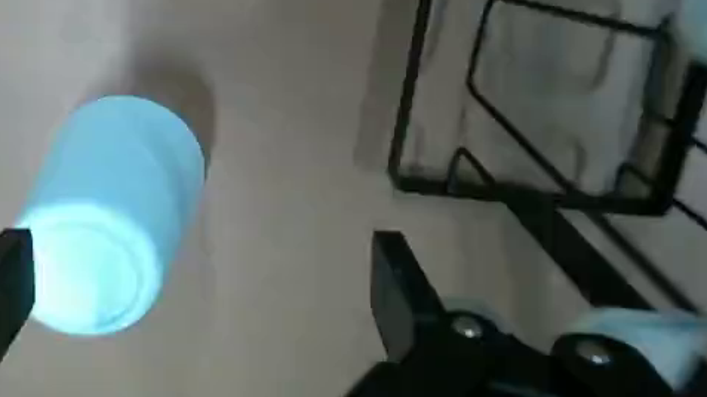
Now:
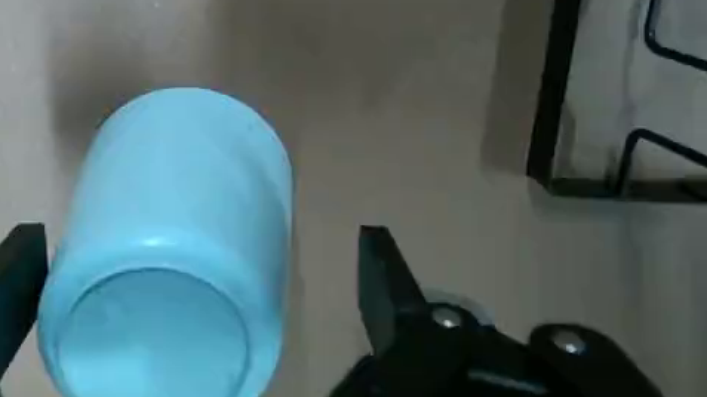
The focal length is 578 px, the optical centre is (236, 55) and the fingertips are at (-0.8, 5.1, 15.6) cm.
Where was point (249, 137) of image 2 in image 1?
[168, 135]
